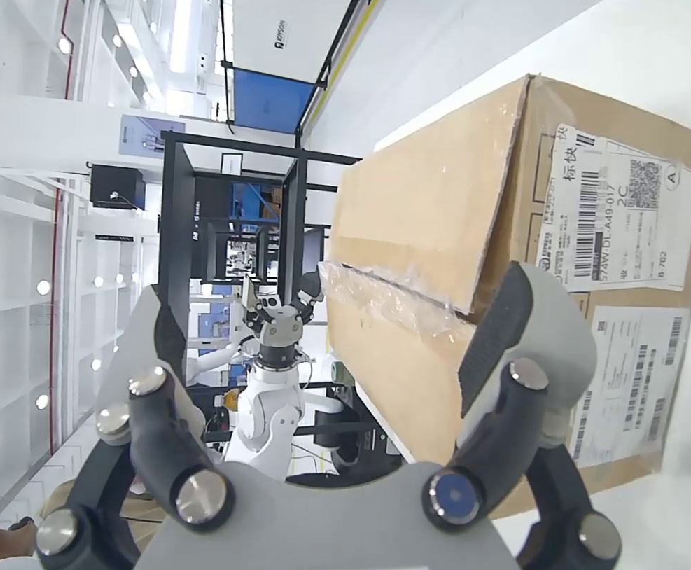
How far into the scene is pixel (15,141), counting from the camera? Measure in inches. 133 in
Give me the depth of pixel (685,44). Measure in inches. 8 in
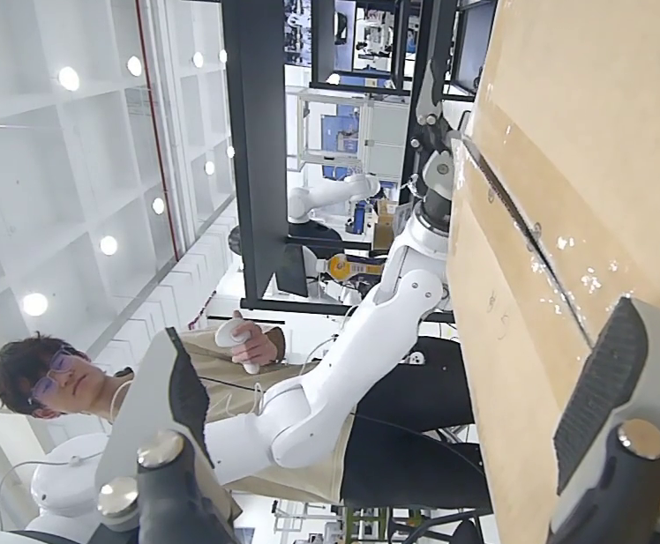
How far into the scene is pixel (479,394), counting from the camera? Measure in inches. 9 in
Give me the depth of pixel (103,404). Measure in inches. 47 in
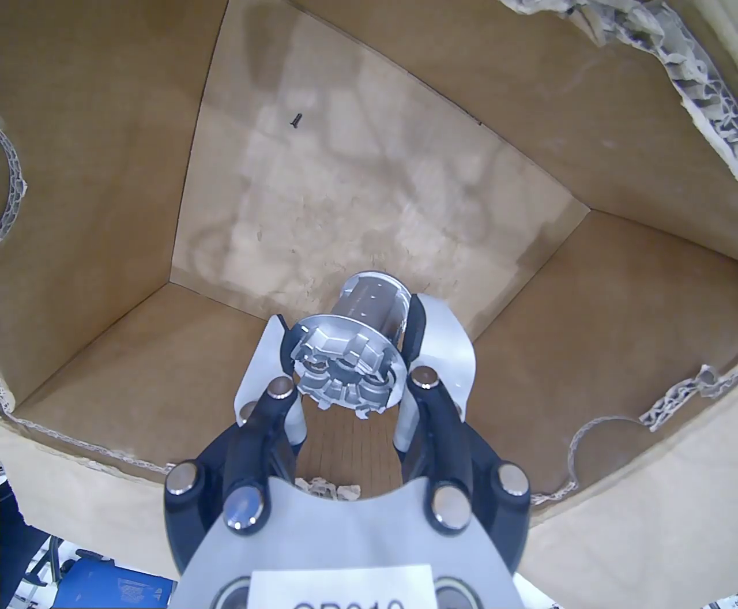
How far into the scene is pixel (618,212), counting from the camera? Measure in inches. 7 in
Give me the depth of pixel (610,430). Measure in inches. 6 in
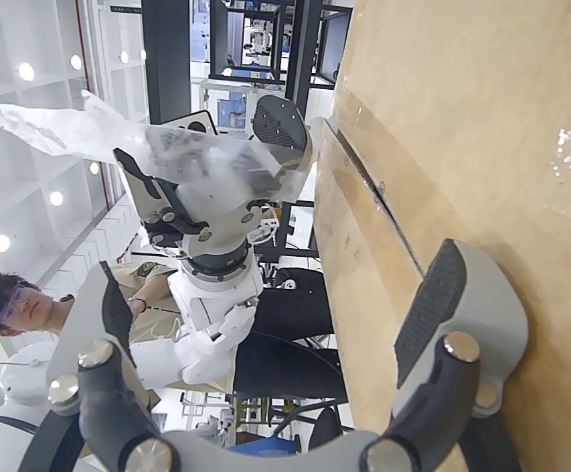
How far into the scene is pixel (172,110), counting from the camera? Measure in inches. 32 in
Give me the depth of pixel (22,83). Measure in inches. 159 in
